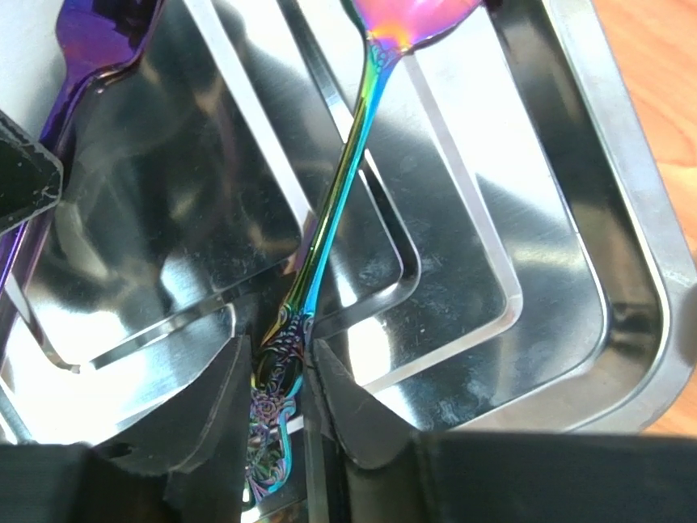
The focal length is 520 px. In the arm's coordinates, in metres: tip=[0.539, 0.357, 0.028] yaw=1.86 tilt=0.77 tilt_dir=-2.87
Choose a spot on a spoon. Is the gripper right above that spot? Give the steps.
Spoon: pixel (401, 25)
Spot straight below the gripper: (272, 349)
Offset right in the image ≈ 0.035 m
Offset up in the image ≈ 0.088 m
Image right, in the arm's axes = (cos(yaw), sin(yaw)) = (cos(1.86), sin(1.86)) = (-0.285, 0.958)
Image up, in the arm's axes = (-sin(yaw), cos(yaw)) = (-0.958, -0.285)
Move = offset right · image right + offset up · image up = 0.035 · (-0.285, 0.958) + 0.088 · (-0.958, -0.285) = (-0.094, 0.008) m
New position = tip + move = (0.539, 0.357) + (-0.094, 0.008) = (0.445, 0.365) m
Distance to move = √((-0.094)² + 0.008²) = 0.094 m
Lined up (within 0.02 m)? 0.094 ≥ 0.02, so no
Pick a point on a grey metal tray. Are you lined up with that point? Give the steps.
Grey metal tray: pixel (513, 304)
Spot straight below the gripper: (272, 349)
Offset right in the image ≈ 0.070 m
Offset up in the image ≈ 0.011 m
Image right, in the arm's axes = (cos(yaw), sin(yaw)) = (cos(1.86), sin(1.86)) = (-0.285, 0.958)
Image up, in the arm's axes = (-sin(yaw), cos(yaw)) = (-0.958, -0.285)
Move = offset right · image right + offset up · image up = 0.070 · (-0.285, 0.958) + 0.011 · (-0.958, -0.285) = (-0.030, 0.064) m
New position = tip + move = (0.539, 0.357) + (-0.030, 0.064) = (0.509, 0.421) m
Distance to move = √((-0.030)² + 0.064²) = 0.071 m
Lined up (within 0.02 m)? 0.071 ≥ 0.02, so no
